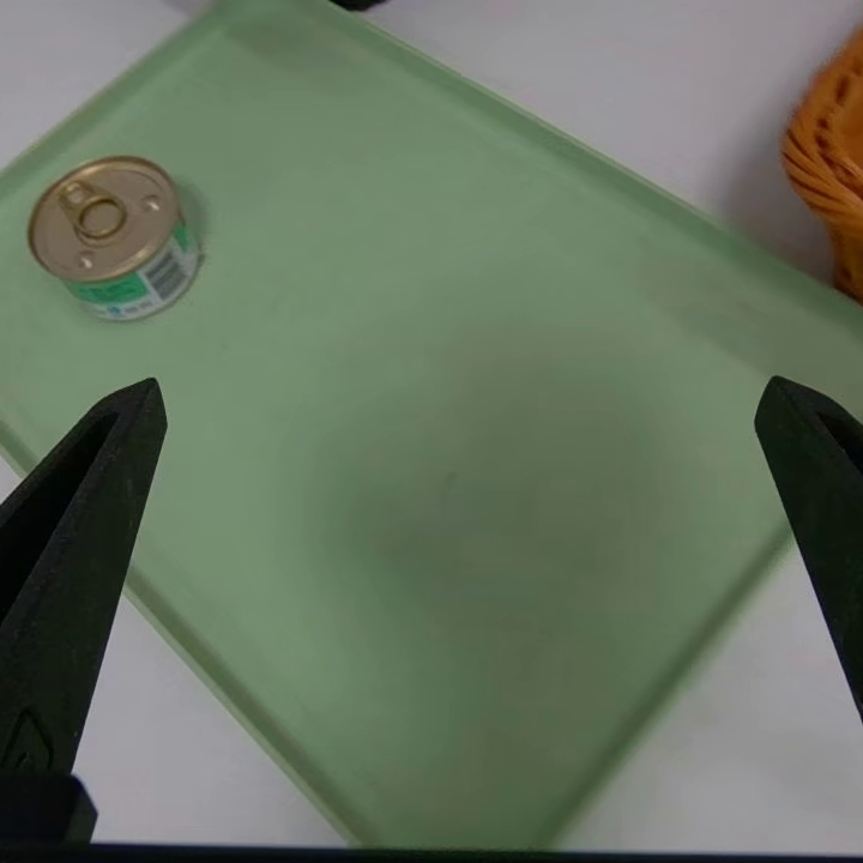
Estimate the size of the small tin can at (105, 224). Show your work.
Actual size ≈ 7.3 cm
Edges: (77, 168), (149, 313)
Size in pixels = sqrt((149 - 77)^2 + (313 - 168)^2) = 162 px
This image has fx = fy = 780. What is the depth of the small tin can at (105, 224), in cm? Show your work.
Depth = focal length * actual size / size in pixels = 780 * 7.3 / 162 = 35.1 cm
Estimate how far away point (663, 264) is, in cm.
32.7
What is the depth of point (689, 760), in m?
0.254
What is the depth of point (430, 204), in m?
0.354
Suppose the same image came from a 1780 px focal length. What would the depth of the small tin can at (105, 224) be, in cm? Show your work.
Depth = focal length * actual size / size in pixels = 1780 * 7.3 / 162 = 80.2 cm
